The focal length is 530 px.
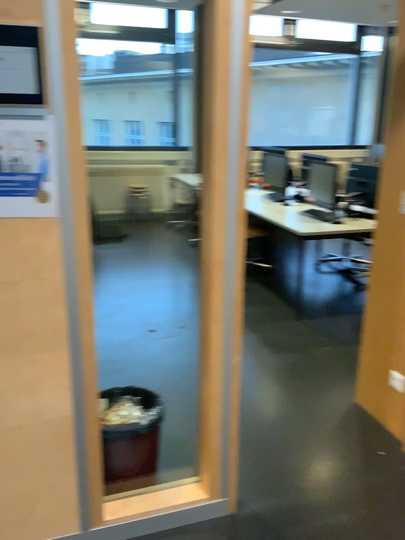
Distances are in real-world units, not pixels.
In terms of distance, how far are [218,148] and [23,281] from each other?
754mm

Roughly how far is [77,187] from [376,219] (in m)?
1.64

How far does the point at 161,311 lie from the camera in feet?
14.1

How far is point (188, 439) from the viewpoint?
247 cm

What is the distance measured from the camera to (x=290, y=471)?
2.40 meters

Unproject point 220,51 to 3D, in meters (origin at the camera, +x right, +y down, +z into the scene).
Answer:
(0.06, -0.68, 1.65)

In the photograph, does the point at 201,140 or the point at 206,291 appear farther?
the point at 206,291

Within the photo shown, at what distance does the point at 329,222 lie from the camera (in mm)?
4385

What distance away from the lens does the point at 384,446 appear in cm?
256

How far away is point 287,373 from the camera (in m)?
3.34

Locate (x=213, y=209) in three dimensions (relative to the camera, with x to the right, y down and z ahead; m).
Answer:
(0.04, -0.21, 1.80)

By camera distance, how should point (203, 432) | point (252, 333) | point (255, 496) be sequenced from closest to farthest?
point (203, 432), point (255, 496), point (252, 333)

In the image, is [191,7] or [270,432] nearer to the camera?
[191,7]

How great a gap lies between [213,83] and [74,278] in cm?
76

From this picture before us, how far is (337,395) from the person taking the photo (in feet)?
10.1

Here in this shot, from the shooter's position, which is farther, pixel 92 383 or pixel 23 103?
pixel 92 383

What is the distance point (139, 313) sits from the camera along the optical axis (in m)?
4.25

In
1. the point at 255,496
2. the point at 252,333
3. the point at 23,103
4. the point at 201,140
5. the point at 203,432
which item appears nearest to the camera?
the point at 23,103

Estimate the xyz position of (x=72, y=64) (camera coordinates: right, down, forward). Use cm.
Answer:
(-37, -59, 152)

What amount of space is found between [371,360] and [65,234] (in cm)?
184

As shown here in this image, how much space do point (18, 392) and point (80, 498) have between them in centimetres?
50

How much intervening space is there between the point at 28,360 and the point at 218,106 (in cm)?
103

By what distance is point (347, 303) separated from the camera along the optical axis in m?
4.61
